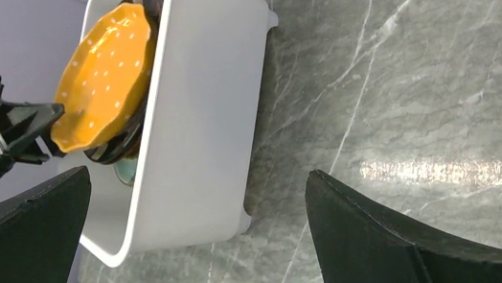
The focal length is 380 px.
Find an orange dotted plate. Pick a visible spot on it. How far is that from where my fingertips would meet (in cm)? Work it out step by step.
Where the fingertips would meet: pixel (194, 176), depth: about 14.9 cm
Orange dotted plate: pixel (102, 88), depth: about 46.8 cm
Ahead = object depth - fingertip depth = 46.8 - 14.9 = 31.9 cm
Right of the fingertips: about -12.7 cm
Down from the fingertips: about -6.9 cm
Distance = sqrt(ahead^2 + right^2 + down^2) = sqrt(31.9^2 + (-12.7)^2 + (-6.9)^2) = 35.0 cm
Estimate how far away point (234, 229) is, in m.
0.434
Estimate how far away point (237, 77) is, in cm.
41.9
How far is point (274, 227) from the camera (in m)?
0.422
